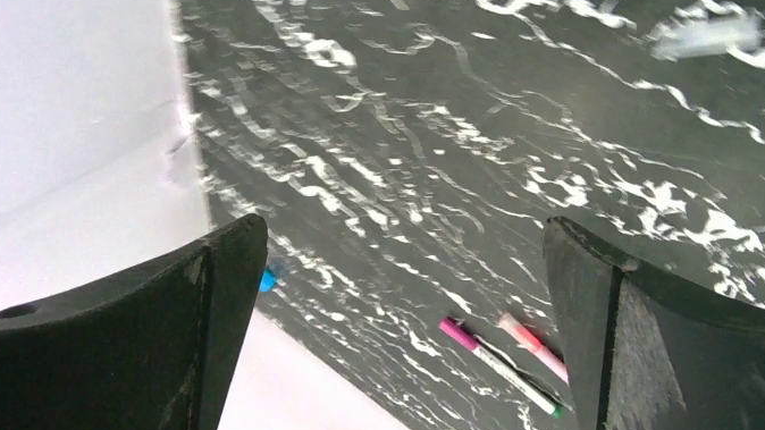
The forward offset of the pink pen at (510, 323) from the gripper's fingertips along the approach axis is 0.088 meters.
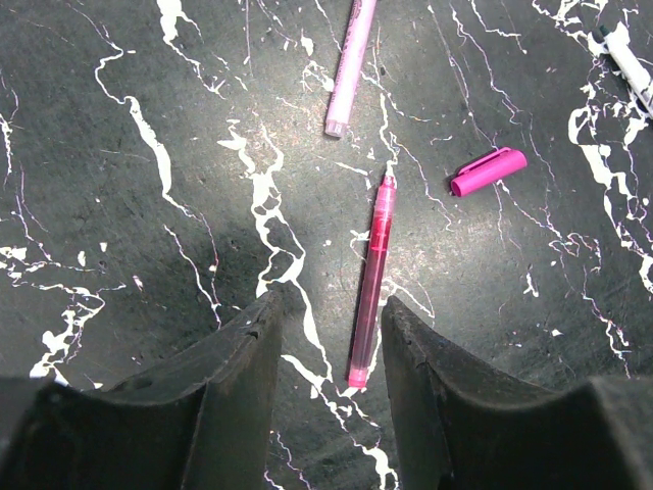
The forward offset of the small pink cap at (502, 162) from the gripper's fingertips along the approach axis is 0.106 meters.
